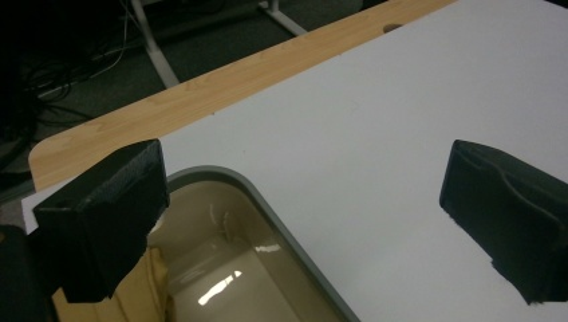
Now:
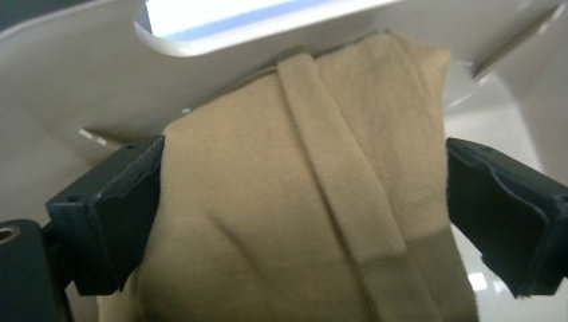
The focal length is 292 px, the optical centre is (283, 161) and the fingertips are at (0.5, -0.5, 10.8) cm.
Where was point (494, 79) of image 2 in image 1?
[239, 239]
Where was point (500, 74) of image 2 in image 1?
[239, 236]
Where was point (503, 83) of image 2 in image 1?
[242, 240]
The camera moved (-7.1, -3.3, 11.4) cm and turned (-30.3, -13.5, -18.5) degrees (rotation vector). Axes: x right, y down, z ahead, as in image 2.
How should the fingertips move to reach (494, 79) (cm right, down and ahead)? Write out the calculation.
Same point in image 1: (239, 239)
Lens distortion: small
Without the rotation = (239, 239) rotated by (30.3, 13.5, 18.5) degrees = (312, 76)
Parallax in x = 312 - 494 = -182 px
Pixels from centre = 312 - 283 = 29 px
Depth = (focal length * move right - pixels from centre * move ahead) / parallax = (292 * (-7.1) - 29 * 11.4) / (-182) = (-2073.2 - 330.6) / (-182) = -2403.8 / (-182) = 13.2 cm
Right of the camera: about 9.7 cm
Down from the camera: about -3.7 cm
From the fingertips = (right, down, depth) - fingertips = (9.7, -3.7, 13.2) - (0.5, -0.5, 10.8) = (9.2, -3.2, 2.4) cm
Between the fingers? no
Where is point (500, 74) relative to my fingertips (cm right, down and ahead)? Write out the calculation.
Same point in image 1: (239, 236)
Lens distortion: small
Without the rotation = (239, 236) rotated by (30.3, 13.5, 18.5) degrees = (312, 73)
Parallax in x = 312 - 500 = -188 px
Pixels from centre = 312 - 283 = 29 px
Depth = (focal length * move right - pixels from centre * move ahead) / parallax = (292 * (-7.1) - 29 * 11.4) / (-188) = (-2073.2 - 330.6) / (-188) = -2403.8 / (-188) = 12.8 cm
Right of the camera = (x - centre x) * depth / focal length = (500 - 283) * 12.8 / 292 = 9.5 cm
Down from the camera = (y - centre y) * depth / focal length = (74 - 161) * 12.8 / 292 = -3.8 cm
From the fingertips = (right, down, depth) - fingertips = (9.5, -3.8, 12.8) - (0.5, -0.5, 10.8) = (9.0, -3.3, 2.0) cm
Between the fingers? no
